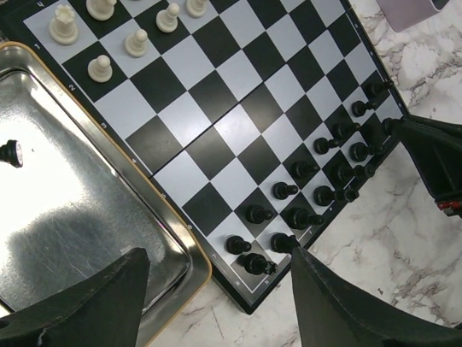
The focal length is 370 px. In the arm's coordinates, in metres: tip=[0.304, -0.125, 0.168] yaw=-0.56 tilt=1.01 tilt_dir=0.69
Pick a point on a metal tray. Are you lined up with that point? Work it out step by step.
Metal tray: pixel (10, 230)
Spot straight below the gripper: (137, 244)
Offset right in the image: about -0.084 m
Offset up in the image: about 0.011 m
Image right, in the arm's axes = (cos(yaw), sin(yaw)) = (cos(-0.56), sin(-0.56)) = (0.847, -0.531)
Image up, in the arm's axes = (-sin(yaw), cos(yaw)) = (0.531, 0.847)
Move = offset right * image right + offset up * image up = -0.084 * (0.847, -0.531) + 0.011 * (0.531, 0.847) = (-0.065, 0.054) m
New position = tip + move = (0.304, -0.125) + (-0.065, 0.054) = (0.239, -0.071) m
Length of the move = sqrt((-0.065)^2 + 0.054^2) = 0.085 m
Lined up (within 0.02 m)? 0.085 >= 0.02, so no
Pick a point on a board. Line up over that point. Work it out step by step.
Board: pixel (216, 108)
Spot straight below the gripper: (137, 244)
Offset right in the image: about 0.057 m
Offset up in the image: about 0.108 m
Image right, in the arm's axes = (cos(yaw), sin(yaw)) = (cos(-0.56), sin(-0.56)) = (0.847, -0.531)
Image up, in the arm's axes = (-sin(yaw), cos(yaw)) = (0.531, 0.847)
Move = offset right * image right + offset up * image up = 0.057 * (0.847, -0.531) + 0.108 * (0.531, 0.847) = (0.106, 0.061) m
New position = tip + move = (0.304, -0.125) + (0.106, 0.061) = (0.410, -0.064) m
Length of the move = sqrt(0.106^2 + 0.061^2) = 0.122 m
Lined up before moving (within 0.02 m)? 0.122 >= 0.02, so no
